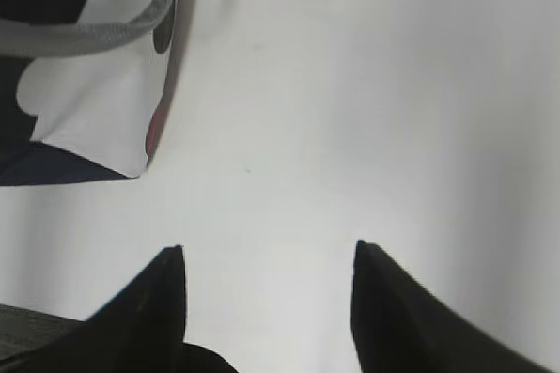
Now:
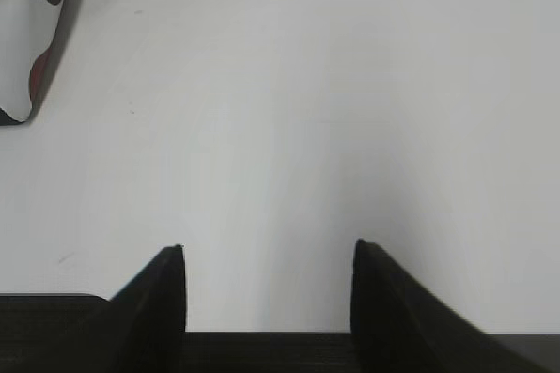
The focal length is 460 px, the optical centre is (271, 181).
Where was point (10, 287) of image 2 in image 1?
hidden
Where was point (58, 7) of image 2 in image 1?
[169, 51]
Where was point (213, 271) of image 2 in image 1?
[312, 356]
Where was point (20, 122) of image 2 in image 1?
[135, 177]
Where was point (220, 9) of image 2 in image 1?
[345, 58]
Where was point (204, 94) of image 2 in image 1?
[317, 166]
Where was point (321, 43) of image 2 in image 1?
[459, 123]
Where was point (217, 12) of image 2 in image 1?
[341, 61]
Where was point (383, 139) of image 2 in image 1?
[507, 257]
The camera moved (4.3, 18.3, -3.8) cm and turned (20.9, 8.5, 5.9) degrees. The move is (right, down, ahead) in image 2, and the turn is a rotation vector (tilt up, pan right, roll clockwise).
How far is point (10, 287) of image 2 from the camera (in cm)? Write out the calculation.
Match in image 1: hidden, so can't triangulate
Depth ~ 32.5 cm
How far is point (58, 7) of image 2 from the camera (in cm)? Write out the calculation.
Match in image 1: (169, 51)
Lens distortion: small
With the camera's turn undone = (169, 51) rotated by (-20.9, -8.5, -5.9) degrees = (94, 235)
Shift in y = 235 - 7 = 228 px
Pixels from centre = 235 - 181 = 54 px
Depth = (focal length * move down - pixels from centre * move ahead) / shift = (460 * 18.3 - 54 * (-3.8)) / 228 = (8418 - (-205.2)) / 228 = 8623.2 / 228 = 37.8 cm
